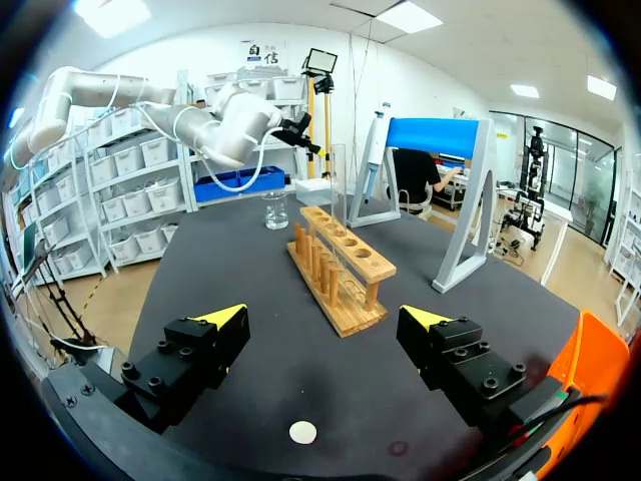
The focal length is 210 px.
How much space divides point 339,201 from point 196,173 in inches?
89.23

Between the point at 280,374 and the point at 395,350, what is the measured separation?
0.131m

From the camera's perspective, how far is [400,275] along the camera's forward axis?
0.341 meters

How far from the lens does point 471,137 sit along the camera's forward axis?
23.8 cm

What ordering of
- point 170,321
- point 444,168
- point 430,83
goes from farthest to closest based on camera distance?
point 430,83 → point 444,168 → point 170,321

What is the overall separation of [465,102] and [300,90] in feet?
12.809

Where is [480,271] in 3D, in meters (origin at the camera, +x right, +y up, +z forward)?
(0.303, -0.072, 0.326)

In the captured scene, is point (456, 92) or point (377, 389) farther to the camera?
point (456, 92)

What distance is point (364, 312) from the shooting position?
25.4 centimetres

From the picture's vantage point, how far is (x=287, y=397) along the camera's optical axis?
161mm

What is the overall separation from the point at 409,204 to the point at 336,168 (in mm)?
1725

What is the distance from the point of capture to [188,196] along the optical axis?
63.13 inches

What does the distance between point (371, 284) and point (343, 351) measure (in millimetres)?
85

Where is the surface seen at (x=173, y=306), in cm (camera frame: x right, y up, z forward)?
(-24.5, -11.7, 26.4)

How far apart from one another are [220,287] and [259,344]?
0.474 ft

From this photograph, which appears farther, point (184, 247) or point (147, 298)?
point (184, 247)

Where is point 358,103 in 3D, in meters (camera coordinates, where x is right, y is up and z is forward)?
(0.444, 1.737, 2.411)

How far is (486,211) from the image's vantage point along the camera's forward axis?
0.297m

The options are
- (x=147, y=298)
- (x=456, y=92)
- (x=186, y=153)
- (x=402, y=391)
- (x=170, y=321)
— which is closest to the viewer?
(x=402, y=391)

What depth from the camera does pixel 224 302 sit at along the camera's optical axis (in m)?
0.286

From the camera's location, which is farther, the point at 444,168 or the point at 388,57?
the point at 388,57

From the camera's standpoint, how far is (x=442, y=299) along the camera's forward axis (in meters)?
0.276

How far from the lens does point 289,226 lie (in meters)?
0.543
